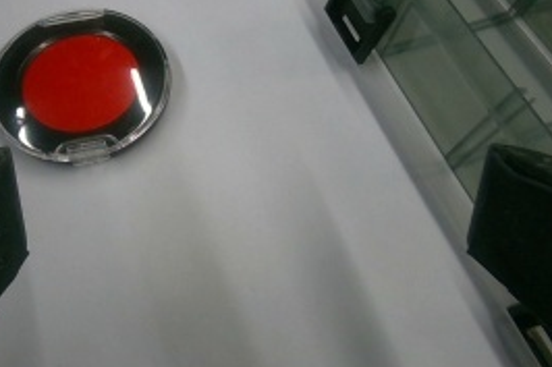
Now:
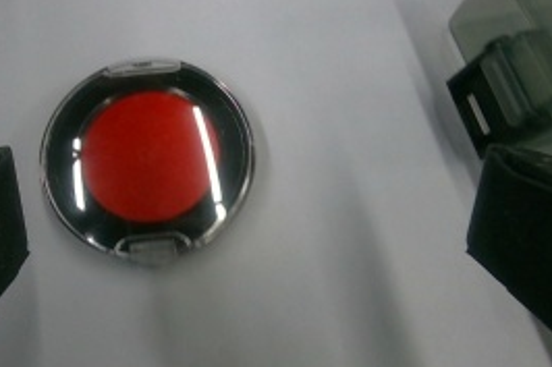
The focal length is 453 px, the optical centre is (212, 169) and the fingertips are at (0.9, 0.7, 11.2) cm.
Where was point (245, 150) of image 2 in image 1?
[163, 69]
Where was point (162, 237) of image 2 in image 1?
[95, 139]
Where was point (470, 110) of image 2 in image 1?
[345, 27]
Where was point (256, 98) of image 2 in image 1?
[171, 36]
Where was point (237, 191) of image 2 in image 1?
[159, 97]
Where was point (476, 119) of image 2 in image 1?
[350, 32]
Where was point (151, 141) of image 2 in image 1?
[82, 71]
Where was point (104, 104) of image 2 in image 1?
[40, 48]
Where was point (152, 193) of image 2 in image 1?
[85, 109]
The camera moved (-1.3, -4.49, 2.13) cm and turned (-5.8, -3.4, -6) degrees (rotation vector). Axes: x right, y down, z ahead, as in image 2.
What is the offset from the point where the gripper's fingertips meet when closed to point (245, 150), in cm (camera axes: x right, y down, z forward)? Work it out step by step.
In image 1: (163, 69)
Lens distortion: small
Corrected for the turn = (163, 69) rotated by (5.8, 3.4, 6) degrees = (202, 17)
Parallax in y = 17 - 150 = -133 px
Pixels from centre = 17 - 169 = -152 px
Depth = (focal length · move down - pixels from centre · move ahead) / parallax = (453 · (-4.49) - (-152) · 2.13) / (-133) = (-2033.97 - (-323.76)) / (-133) = -1710.21 / (-133) = 12.9 cm
Right of the camera = (x - centre x) · depth / focal length = (245 - 212) · 12.9 / 453 = 0.9 cm
Down from the camera = (y - centre y) · depth / focal length = (150 - 169) · 12.9 / 453 = -0.5 cm
From the fingertips = (right, down, depth) - fingertips = (0.9, -0.5, 12.9) - (0.9, 0.7, 11.2) = (0.0, -1.2, 1.7) cm
Would closing now pinch that exact spot? no
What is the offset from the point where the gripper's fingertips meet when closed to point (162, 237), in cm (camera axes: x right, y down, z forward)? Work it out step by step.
In image 1: (95, 139)
Lens distortion: small
Corrected for the turn = (95, 139) rotated by (5.8, 3.4, 6) degrees = (128, 83)
Parallax in y = 83 - 237 = -154 px
Pixels from centre = 83 - 169 = -86 px
Depth = (focal length · move down - pixels from centre · move ahead) / parallax = (453 · (-4.49) - (-86) · 2.13) / (-154) = (-2033.97 - (-183.18)) / (-154) = -1850.79 / (-154) = 12.0 cm
Right of the camera = (x - centre x) · depth / focal length = (162 - 212) · 12.0 / 453 = -1.3 cm
Down from the camera = (y - centre y) · depth / focal length = (237 - 169) · 12.0 / 453 = 1.8 cm
From the fingertips = (right, down, depth) - fingertips = (-1.3, 1.8, 12.0) - (0.9, 0.7, 11.2) = (-2.2, 1.1, 0.8) cm
Would closing now pinch that exact spot? maybe
